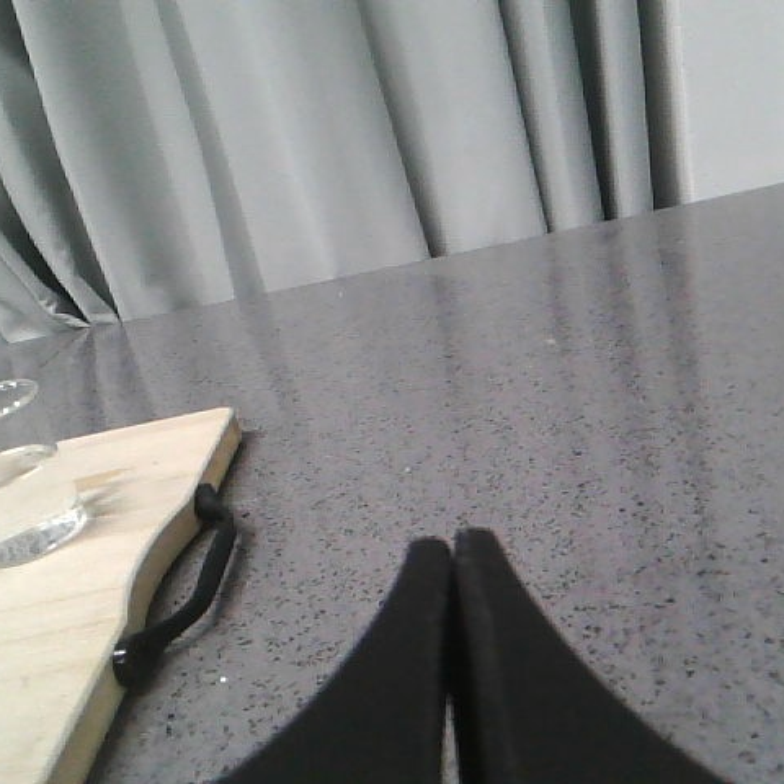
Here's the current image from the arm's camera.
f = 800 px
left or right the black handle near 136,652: left
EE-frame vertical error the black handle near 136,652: down by 10 cm
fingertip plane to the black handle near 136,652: 11 cm
